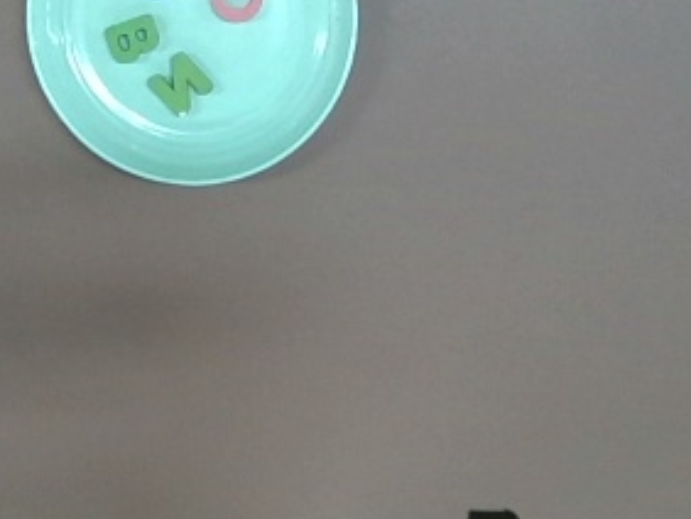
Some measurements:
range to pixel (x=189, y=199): 60.6 cm.
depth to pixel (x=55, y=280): 61.4 cm.
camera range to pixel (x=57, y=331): 62.3 cm.
